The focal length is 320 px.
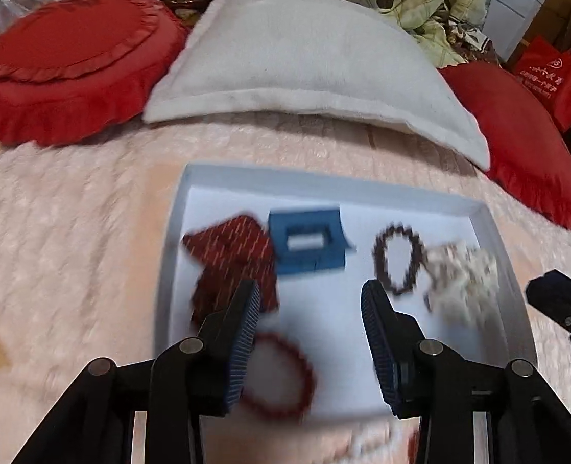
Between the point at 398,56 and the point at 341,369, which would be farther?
the point at 398,56

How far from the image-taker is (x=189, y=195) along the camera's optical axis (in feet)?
0.914

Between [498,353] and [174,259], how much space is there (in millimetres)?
325

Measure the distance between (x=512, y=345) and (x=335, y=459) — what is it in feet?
0.724

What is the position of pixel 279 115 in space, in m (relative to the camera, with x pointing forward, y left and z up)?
(0.370, 0.009, 0.143)

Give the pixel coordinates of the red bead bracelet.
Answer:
[279, 377]

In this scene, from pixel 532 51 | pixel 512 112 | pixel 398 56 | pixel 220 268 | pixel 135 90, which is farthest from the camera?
pixel 532 51

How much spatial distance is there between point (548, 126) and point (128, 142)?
0.664 m

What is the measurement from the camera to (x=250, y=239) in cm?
23.4

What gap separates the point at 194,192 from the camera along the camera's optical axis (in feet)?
0.924

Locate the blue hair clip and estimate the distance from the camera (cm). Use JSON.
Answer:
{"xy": [307, 247], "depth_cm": 24.8}

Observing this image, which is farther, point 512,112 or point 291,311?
point 512,112

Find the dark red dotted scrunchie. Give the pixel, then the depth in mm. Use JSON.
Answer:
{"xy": [231, 263], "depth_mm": 221}

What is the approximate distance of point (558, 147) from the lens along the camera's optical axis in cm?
39.2

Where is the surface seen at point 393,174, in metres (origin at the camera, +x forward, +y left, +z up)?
(0.356, -0.129, 0.069)

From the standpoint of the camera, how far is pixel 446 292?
247mm

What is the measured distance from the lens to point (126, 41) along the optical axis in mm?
270

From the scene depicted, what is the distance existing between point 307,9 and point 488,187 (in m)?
0.354

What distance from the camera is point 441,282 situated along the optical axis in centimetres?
26.0

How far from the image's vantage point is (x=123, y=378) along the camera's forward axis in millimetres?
70
